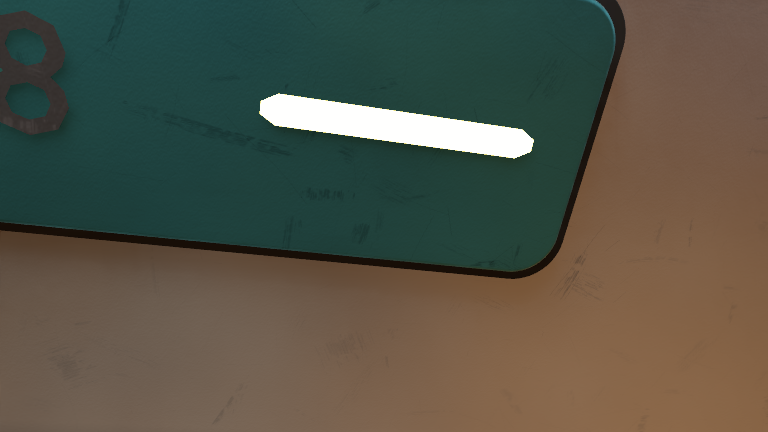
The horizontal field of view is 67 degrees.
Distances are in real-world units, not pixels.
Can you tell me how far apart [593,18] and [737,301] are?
78mm

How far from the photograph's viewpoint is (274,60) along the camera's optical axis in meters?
0.098

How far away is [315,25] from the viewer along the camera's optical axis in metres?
0.097

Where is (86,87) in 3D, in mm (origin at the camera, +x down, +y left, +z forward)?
(-21, 49, 96)

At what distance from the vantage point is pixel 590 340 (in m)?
0.133

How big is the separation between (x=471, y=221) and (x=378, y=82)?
33mm

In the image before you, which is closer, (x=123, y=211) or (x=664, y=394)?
(x=123, y=211)

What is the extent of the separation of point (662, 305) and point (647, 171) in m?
0.034

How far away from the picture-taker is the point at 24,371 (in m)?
0.117

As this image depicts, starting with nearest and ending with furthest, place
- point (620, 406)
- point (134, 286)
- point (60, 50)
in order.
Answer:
1. point (60, 50)
2. point (134, 286)
3. point (620, 406)

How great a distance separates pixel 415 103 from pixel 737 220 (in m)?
0.078

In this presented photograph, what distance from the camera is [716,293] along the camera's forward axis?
0.133 meters

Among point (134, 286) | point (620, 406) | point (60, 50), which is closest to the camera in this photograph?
point (60, 50)

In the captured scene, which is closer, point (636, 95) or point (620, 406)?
point (636, 95)

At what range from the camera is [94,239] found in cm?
10.8

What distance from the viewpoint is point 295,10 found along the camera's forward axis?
3.76 inches

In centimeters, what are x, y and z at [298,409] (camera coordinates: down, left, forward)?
(4.4, 1.9, 13.0)

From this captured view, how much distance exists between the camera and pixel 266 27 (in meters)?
0.096

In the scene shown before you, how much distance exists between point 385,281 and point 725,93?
0.077m

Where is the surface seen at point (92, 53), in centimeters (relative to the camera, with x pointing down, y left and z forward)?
(-2.7, 4.8, 9.4)

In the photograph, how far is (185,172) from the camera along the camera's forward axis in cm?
10.3

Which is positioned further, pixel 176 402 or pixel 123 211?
pixel 176 402

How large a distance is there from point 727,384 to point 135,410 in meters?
0.141
